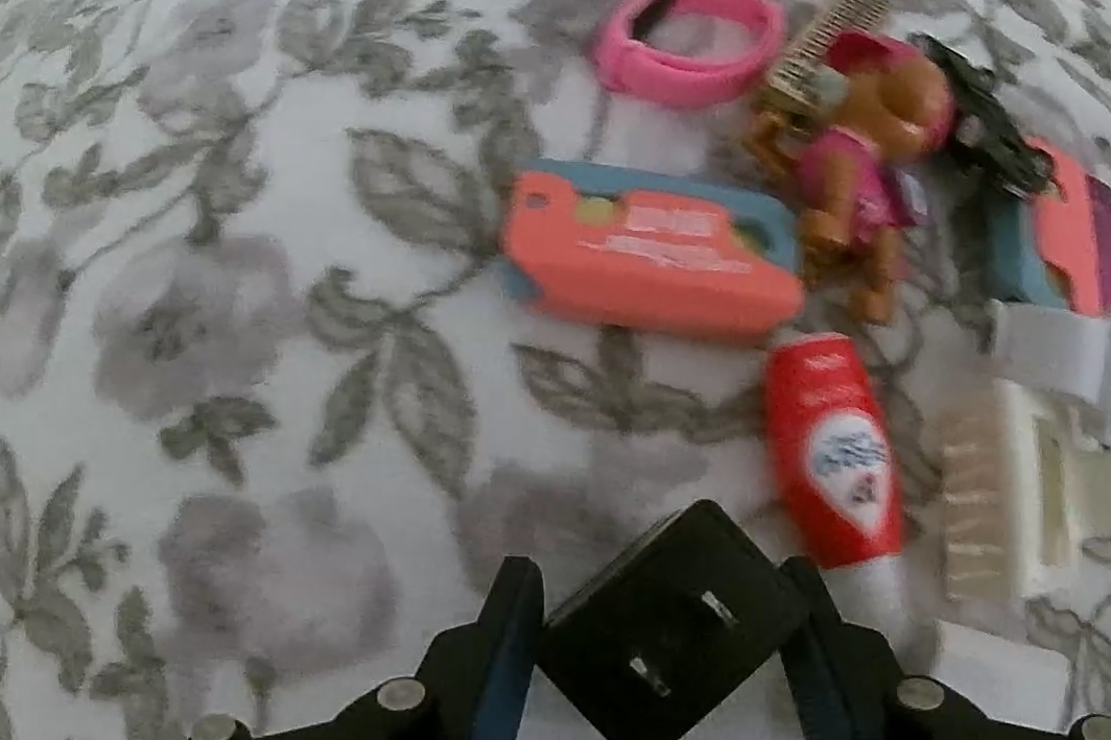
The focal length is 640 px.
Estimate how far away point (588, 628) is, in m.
0.093
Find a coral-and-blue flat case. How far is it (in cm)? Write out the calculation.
Location: (645, 256)
Edge pixels: (502, 229), (800, 275)
Size in the image = sqrt((800 - 502)^2 + (275 - 229)^2) = 302 px
Real size: about 7.0 cm
Depth = focal length * real size / size in the image = 640 * 7.0 / 302 = 14.8 cm
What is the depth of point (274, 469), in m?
0.138
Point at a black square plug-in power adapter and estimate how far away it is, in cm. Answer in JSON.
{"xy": [677, 647], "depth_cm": 9.1}
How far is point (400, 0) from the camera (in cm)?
18.2
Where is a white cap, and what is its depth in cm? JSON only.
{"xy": [864, 595], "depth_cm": 13.8}
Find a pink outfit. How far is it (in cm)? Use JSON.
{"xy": [854, 162], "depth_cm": 14.8}
